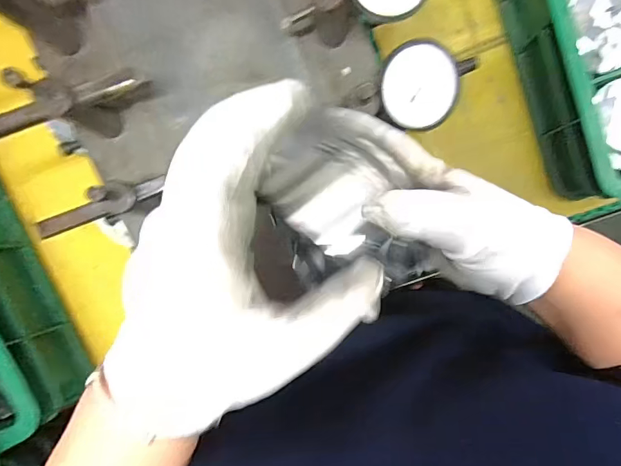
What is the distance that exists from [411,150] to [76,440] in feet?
0.741

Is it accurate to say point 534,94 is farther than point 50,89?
Yes

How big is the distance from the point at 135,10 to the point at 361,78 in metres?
0.160

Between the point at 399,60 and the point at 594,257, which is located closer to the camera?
the point at 594,257

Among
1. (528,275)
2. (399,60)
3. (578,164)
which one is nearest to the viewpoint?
(528,275)

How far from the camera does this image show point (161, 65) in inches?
12.98

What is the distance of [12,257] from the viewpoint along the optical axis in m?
0.461

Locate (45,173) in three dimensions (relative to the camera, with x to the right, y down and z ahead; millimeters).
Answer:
(-275, -57, 513)

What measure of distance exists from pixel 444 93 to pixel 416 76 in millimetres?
23

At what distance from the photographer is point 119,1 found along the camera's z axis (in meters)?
0.333

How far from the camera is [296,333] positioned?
0.176 metres

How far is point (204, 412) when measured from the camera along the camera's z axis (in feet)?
0.662

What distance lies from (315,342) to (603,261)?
0.172 metres

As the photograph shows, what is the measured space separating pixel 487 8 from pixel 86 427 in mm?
501

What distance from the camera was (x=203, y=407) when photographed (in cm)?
20.1

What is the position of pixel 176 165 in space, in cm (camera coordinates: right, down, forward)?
(-5.1, -2.5, 18.5)

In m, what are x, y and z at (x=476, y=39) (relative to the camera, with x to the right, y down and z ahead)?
(0.181, -0.202, 0.449)

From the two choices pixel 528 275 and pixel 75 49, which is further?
pixel 75 49

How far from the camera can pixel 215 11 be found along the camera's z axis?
1.067ft

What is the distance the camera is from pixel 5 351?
1.281ft

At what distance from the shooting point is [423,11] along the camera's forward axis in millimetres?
461

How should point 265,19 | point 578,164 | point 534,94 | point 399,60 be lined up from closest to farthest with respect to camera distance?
point 399,60, point 265,19, point 578,164, point 534,94
